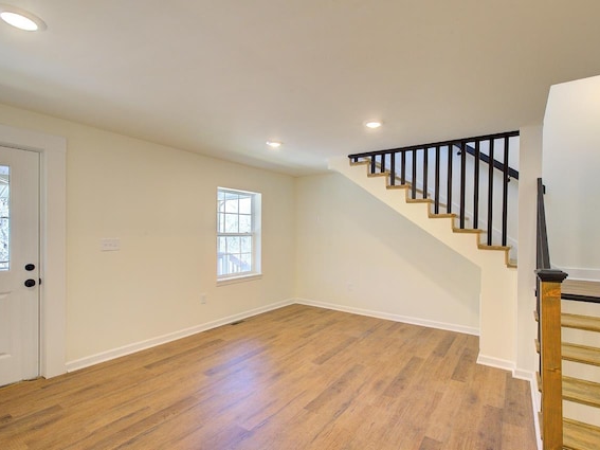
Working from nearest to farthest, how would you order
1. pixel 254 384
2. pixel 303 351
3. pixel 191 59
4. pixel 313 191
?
pixel 191 59
pixel 254 384
pixel 303 351
pixel 313 191

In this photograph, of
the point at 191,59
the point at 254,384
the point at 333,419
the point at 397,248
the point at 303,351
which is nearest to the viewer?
the point at 191,59

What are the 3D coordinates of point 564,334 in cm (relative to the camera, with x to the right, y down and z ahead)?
(207, 85, 226)

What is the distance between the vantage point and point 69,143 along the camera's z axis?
2917mm

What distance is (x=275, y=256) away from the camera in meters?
5.13

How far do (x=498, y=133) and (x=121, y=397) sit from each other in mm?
4053

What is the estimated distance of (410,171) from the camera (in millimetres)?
4281

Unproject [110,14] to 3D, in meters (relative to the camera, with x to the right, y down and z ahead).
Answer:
(-0.84, -0.94, 1.40)

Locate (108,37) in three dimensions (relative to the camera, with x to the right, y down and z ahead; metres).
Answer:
(-0.96, -0.94, 1.58)

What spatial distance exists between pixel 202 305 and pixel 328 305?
6.79 ft

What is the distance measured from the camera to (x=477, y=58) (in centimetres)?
163

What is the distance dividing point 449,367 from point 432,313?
1.25m

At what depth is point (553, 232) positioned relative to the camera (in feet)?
11.7

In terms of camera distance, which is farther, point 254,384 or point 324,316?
point 324,316

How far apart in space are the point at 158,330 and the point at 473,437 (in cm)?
320

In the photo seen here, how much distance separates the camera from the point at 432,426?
202 cm

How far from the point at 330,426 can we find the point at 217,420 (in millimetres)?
781

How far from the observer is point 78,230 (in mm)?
2976

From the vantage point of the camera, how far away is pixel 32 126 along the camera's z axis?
271 cm

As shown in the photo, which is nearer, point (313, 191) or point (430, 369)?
point (430, 369)

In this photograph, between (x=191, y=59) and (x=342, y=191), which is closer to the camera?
(x=191, y=59)

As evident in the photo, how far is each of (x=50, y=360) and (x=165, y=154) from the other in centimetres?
229

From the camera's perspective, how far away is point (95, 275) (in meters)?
3.08
